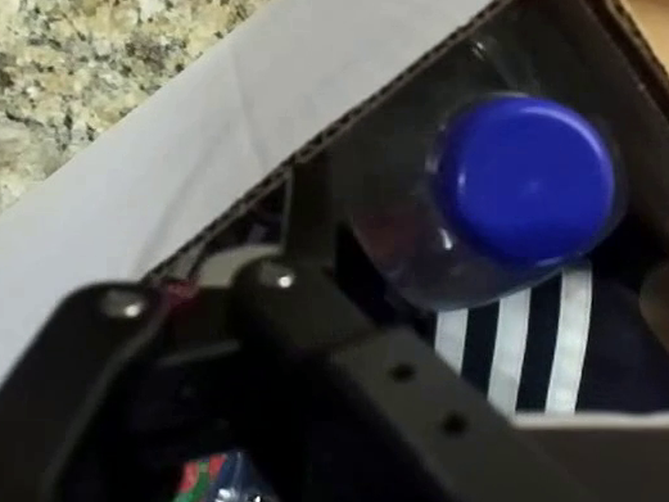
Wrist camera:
Does the blue cap near (x=527, y=170) have a width smaller than 2cm?

No

The camera is staying still. Which way should the blue-capped bottle move so it's centred from side to side in the photo?

left

